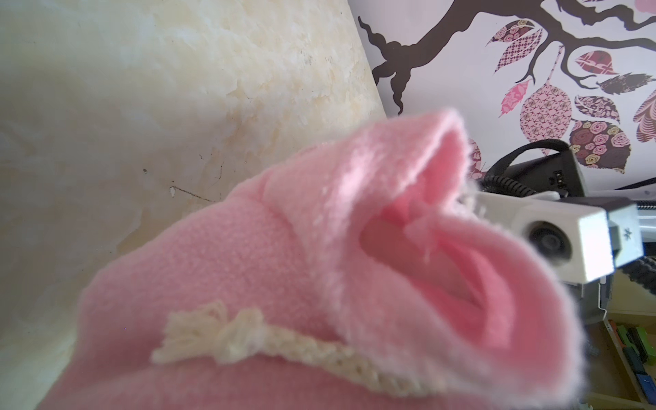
The left-right offset of the cream drawstring near (201,333) with respect to the end effector is 3 cm left.
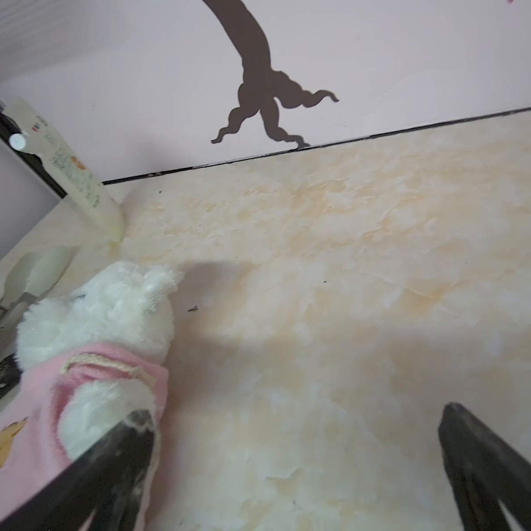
The left-right offset of the teddy bear near (93,340) with respect to the end effector is 15 cm left.
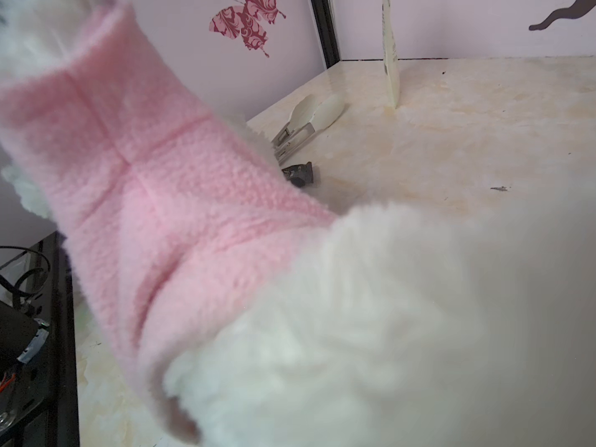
The left-right offset of the pink hoodie near (181,222) with respect to the end effector is 4 cm left.
